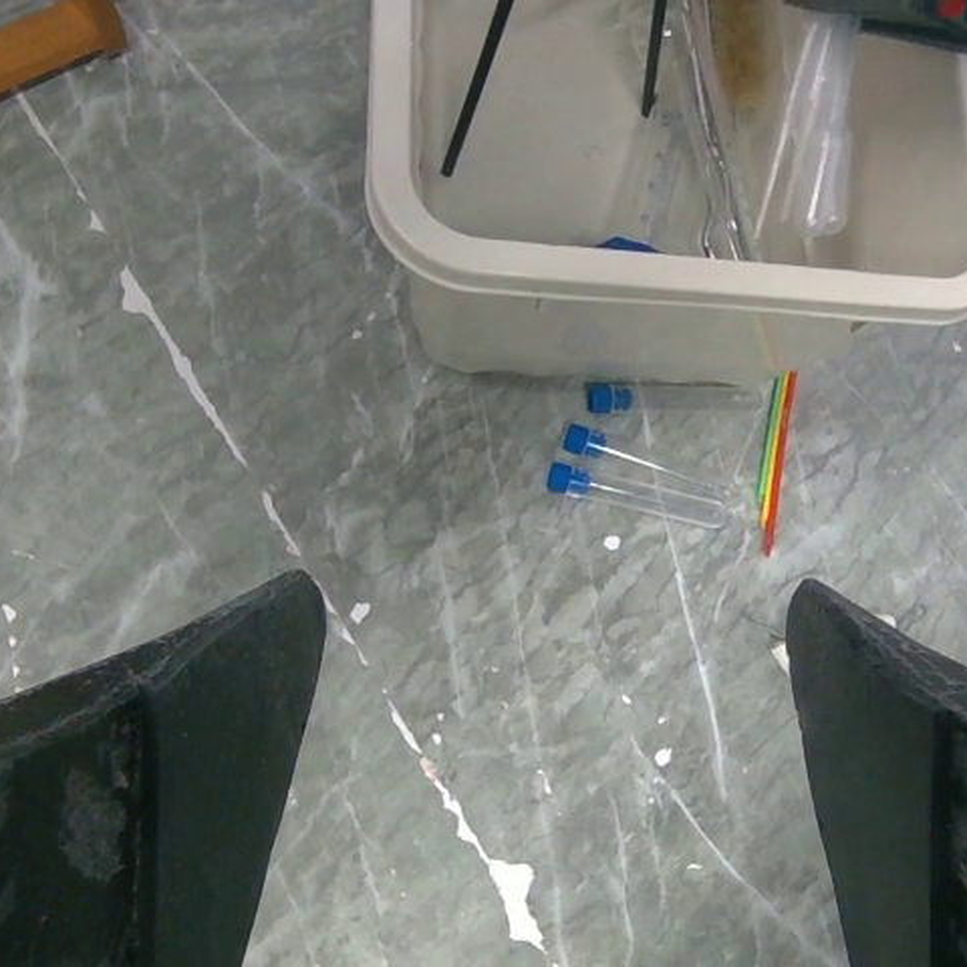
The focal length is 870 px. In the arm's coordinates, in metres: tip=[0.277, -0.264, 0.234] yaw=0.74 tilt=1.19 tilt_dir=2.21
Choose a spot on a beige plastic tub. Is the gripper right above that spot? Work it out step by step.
Beige plastic tub: pixel (550, 281)
Where the gripper would land: (437, 680)
Error right in the image ≈ 0.013 m
Error up in the image ≈ 0.103 m
Image right, in the arm's axes = (cos(yaw), sin(yaw)) = (cos(0.74), sin(0.74)) = (0.738, 0.674)
Image up, in the arm's axes = (-sin(yaw), cos(yaw)) = (-0.674, 0.738)
Move = error right · image right + error up · image up = 0.013 · (0.738, 0.674) + 0.103 · (-0.674, 0.738) = (-0.060, 0.085) m
New position = tip + move = (0.277, -0.264) + (-0.060, 0.085) = (0.217, -0.179) m
Length of the move = √((-0.060)² + 0.085²) = 0.104 m
Lined up (within 0.02 m)? 0.104 ≥ 0.02, so no
